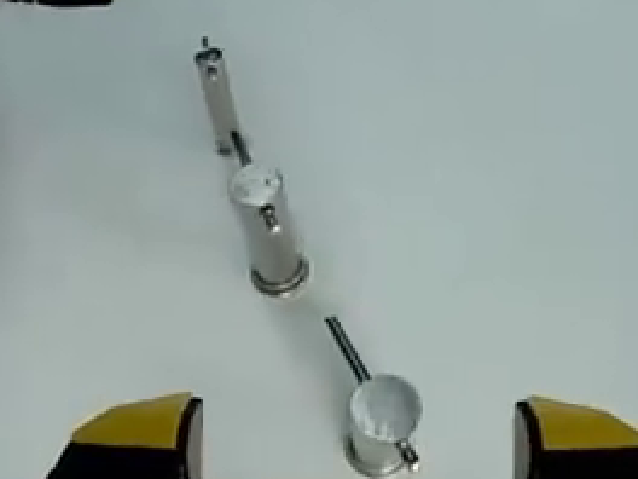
The surface at 552,18 appears at a camera distance of 13.3 inches.
The surface at 576,257 is at a depth of 8.8 inches.
From where the picture was taken, the surface at 334,443 is about 7.4 inches away.
